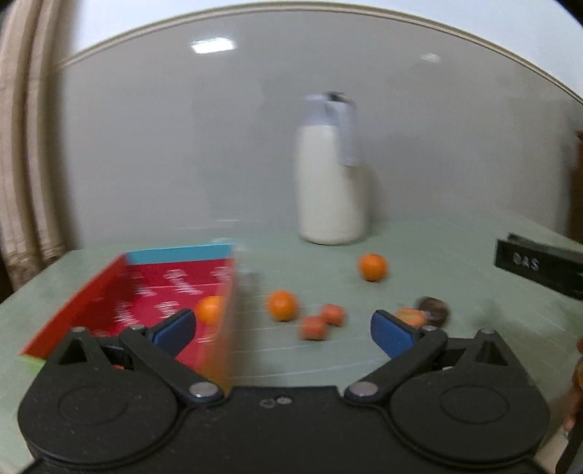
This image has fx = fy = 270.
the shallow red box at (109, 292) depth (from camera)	11.2 in
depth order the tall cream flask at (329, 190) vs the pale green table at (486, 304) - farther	the tall cream flask
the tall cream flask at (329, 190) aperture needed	4.5 in
